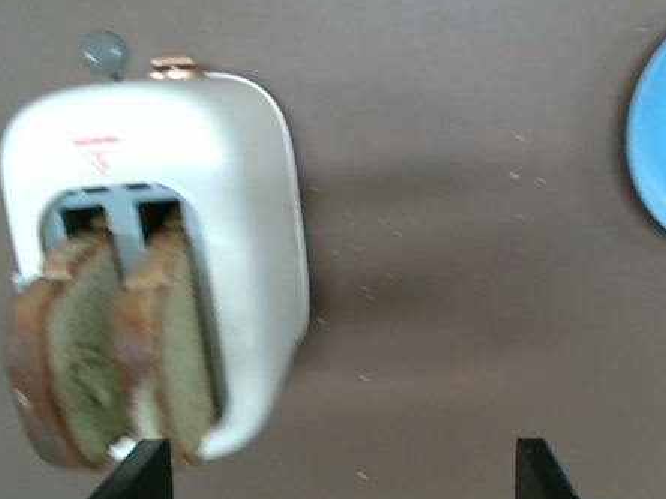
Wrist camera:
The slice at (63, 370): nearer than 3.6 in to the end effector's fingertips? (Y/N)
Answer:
N.
